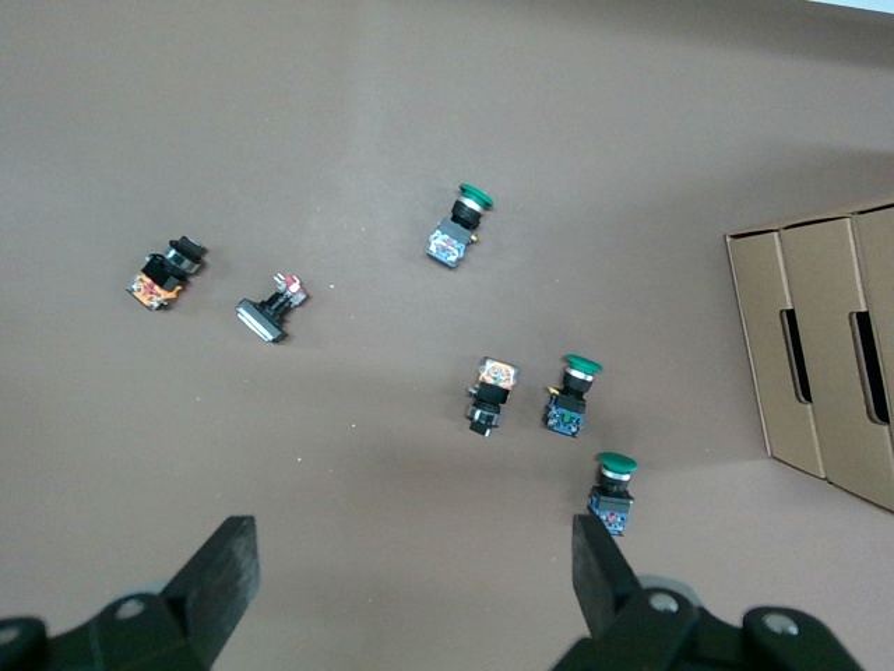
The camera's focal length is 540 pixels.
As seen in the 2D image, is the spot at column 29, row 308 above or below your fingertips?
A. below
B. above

B.

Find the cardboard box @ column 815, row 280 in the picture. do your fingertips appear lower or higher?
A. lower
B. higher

A.

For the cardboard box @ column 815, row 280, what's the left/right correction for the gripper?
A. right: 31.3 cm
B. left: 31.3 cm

A.

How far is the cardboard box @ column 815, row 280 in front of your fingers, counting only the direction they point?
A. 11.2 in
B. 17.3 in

A.

